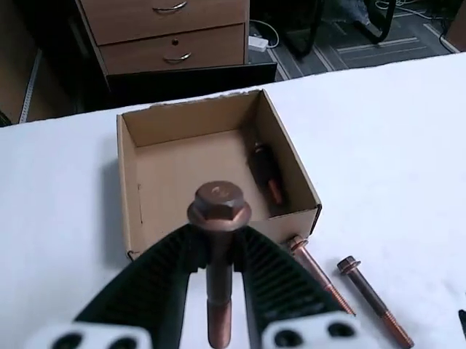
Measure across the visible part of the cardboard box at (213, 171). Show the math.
Actual size ≈ 15.4 cm
Opposite edges: (121, 180), (300, 163)
Size in pixels = √((300 - 121)² + (180 - 163)²) = 180 px
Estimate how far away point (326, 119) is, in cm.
39.5
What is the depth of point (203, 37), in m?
1.132
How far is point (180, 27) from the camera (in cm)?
107.8
